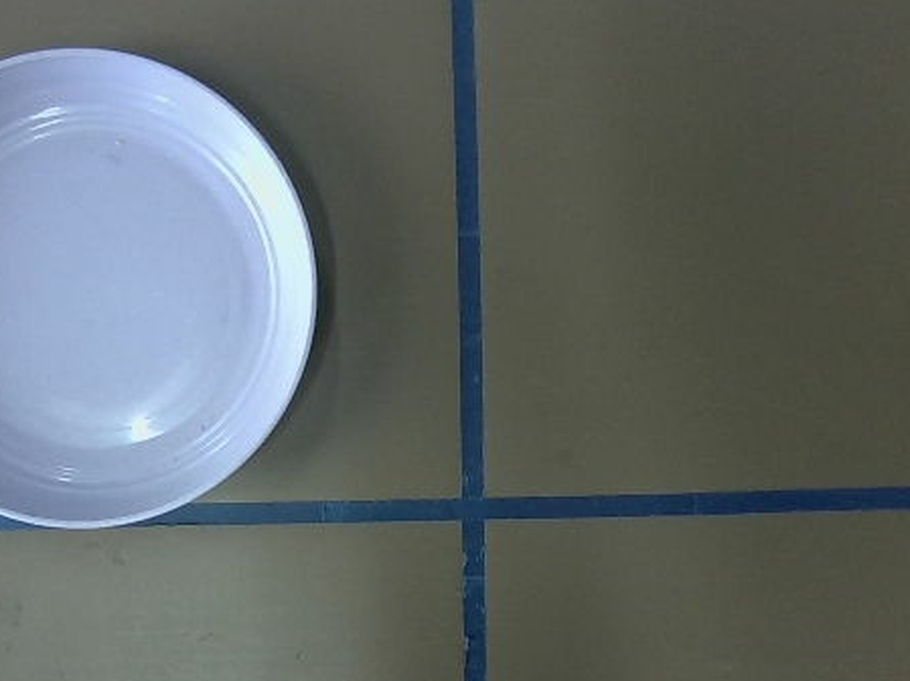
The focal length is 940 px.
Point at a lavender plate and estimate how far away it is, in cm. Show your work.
Position in the image: (80, 290)
Opposite edges: (79, 49), (79, 527)
Apparent size = 527 - 49 = 478 px
Actual size ≈ 19.8 cm
Depth = focal length × actual size / apparent size = 940 × 19.8 / 478 = 38.9 cm
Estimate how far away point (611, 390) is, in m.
0.411
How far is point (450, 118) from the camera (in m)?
0.409
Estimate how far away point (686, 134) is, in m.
0.407
